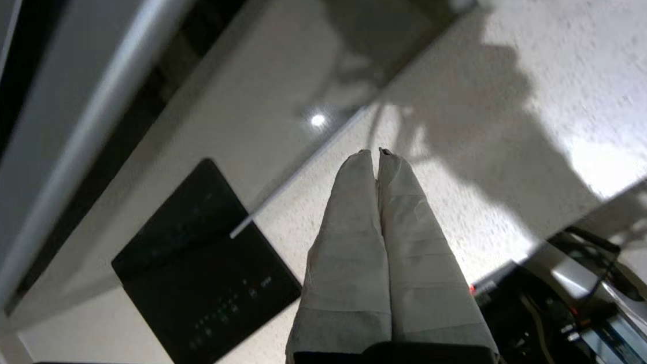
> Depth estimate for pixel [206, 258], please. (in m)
approximately 0.518 m
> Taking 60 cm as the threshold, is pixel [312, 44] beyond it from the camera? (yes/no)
no
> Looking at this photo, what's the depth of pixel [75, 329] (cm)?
approximately 74.5 cm
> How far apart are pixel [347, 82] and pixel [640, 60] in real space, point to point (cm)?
approximately 23.9 cm
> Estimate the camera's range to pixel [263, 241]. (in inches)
approximately 18.3 in
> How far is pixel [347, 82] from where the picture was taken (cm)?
approximately 37.7 cm
